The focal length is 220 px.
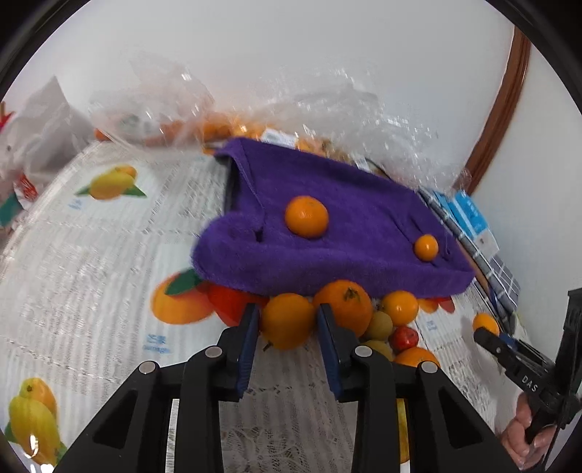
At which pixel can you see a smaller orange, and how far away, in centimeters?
(426, 247), 24.6 centimeters

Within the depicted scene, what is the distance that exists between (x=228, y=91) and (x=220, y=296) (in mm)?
390

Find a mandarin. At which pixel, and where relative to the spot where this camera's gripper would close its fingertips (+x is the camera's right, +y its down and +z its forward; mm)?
(306, 217), offset (17, -66, 63)

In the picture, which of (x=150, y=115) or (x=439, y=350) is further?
(x=150, y=115)

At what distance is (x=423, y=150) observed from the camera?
484 mm

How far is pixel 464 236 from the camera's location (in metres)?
0.291

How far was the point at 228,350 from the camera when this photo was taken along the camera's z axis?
0.078m

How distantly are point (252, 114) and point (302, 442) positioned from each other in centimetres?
43.7

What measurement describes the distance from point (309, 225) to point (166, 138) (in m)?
0.228

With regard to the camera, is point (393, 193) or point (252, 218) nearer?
point (252, 218)

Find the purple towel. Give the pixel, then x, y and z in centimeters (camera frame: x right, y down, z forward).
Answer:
[364, 226], at (9.5, -3.2, 26.4)

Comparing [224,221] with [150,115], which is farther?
[150,115]

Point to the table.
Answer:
(84, 277)

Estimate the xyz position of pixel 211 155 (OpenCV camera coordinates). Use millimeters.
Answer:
(-105, -135, 280)

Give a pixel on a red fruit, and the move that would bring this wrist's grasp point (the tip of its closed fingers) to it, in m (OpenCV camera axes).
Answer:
(403, 337), offset (0.090, 0.031, 0.017)

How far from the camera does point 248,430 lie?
91mm

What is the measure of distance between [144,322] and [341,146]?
40.5cm

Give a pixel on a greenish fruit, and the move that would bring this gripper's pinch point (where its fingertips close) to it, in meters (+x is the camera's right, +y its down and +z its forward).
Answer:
[379,321], offset (0.068, 0.016, 0.019)

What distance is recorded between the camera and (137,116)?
0.192m

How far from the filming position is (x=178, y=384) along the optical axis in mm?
64

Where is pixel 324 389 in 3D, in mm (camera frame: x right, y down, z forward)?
(23, 86, 121)

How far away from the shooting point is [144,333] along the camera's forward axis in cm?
10.8

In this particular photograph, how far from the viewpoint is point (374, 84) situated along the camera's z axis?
360 mm
